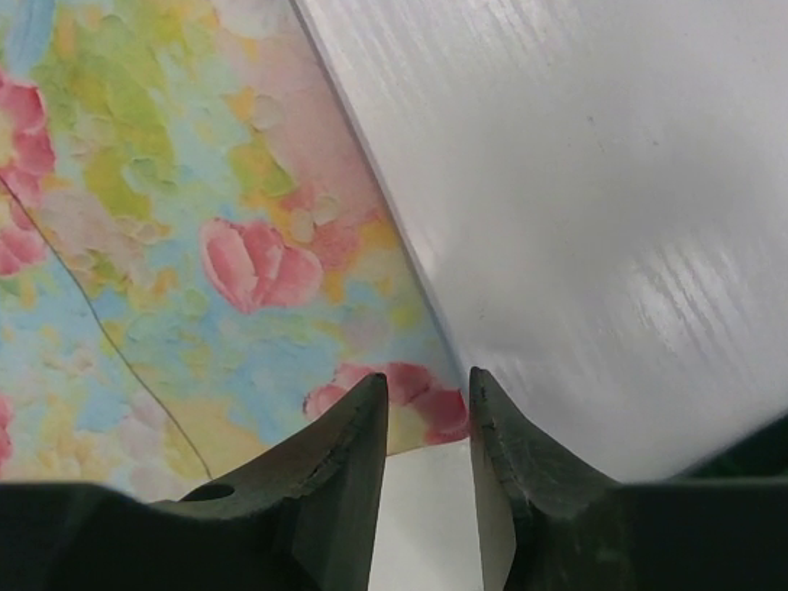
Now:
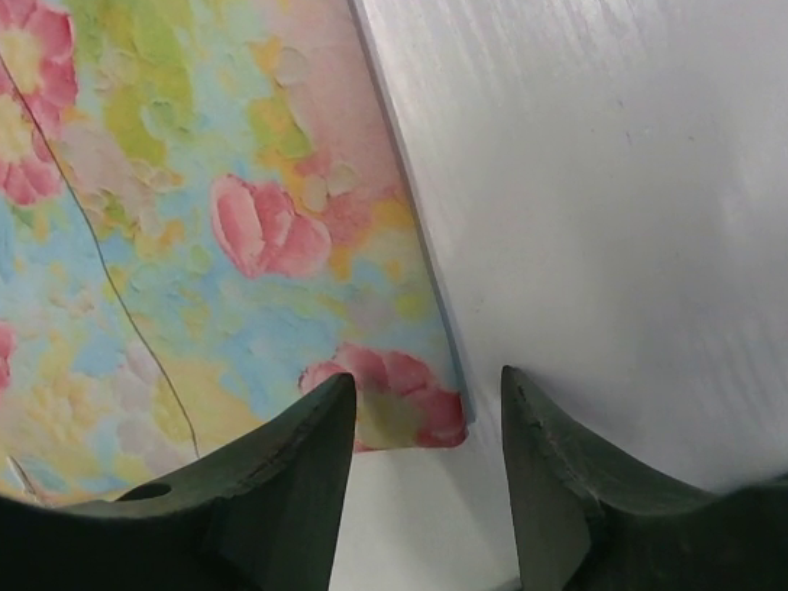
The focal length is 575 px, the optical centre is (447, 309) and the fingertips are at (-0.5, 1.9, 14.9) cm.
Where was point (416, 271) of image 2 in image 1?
[405, 284]
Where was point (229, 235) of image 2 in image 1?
[222, 275]
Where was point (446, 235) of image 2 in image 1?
[430, 248]
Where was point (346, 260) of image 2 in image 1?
[339, 283]
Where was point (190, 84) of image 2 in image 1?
[169, 139]
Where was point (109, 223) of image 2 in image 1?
[99, 281]
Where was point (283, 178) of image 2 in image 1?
[269, 216]
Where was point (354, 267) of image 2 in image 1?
[346, 289]
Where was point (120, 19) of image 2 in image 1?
[92, 86]
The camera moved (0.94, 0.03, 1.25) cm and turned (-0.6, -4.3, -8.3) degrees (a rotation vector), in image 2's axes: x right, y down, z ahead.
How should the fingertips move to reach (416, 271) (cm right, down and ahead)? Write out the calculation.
In image 1: (405, 284)
Lens distortion: small
Corrected for the turn = (405, 284) rotated by (0.6, 4.3, 8.3) degrees = (453, 275)
Disparity in x = 453 - 416 = 37 px
Pixels from centre = 453 - 447 = 6 px
Depth = (focal length × move right - pixels from centre × move ahead) / disparity = (575 × 0.94 - 6 × 1.25) / 37 = (540.5 - 7.5) / 37 = 533 / 37 = 14.4 cm
Right of the camera = (x - centre x) × depth / focal length = (416 - 447) × 14.4 / 575 = -0.8 cm
Down from the camera = (y - centre y) × depth / focal length = (271 - 309) × 14.4 / 575 = -1.0 cm
From the fingertips = (right, down, depth) - fingertips = (-0.8, -1.0, 14.4) - (-0.5, 1.9, 14.9) = (-0.3, -2.9, -0.5) cm
Would the fingertips close on that exact spot? no
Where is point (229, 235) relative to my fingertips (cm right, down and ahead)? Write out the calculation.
In image 1: (222, 275)
Lens distortion: small
Corrected for the turn = (222, 275) rotated by (0.6, 4.3, 8.3) degrees = (278, 242)
Disparity in x = 278 - 229 = 49 px
Pixels from centre = 278 - 447 = -169 px
Depth = (focal length × move right - pixels from centre × move ahead) / disparity = (575 × 0.94 - (-169) × 1.25) / 49 = (540.5 - (-211.25)) / 49 = 751.75 / 49 = 15.3 cm
Right of the camera = (x - centre x) × depth / focal length = (229 - 447) × 15.3 / 575 = -5.8 cm
Down from the camera = (y - centre y) × depth / focal length = (235 - 309) × 15.3 / 575 = -2.0 cm
From the fingertips = (right, down, depth) - fingertips = (-5.8, -2.0, 15.3) - (-0.5, 1.9, 14.9) = (-5.3, -3.9, 0.4) cm
Would the fingertips close on that exact spot? no
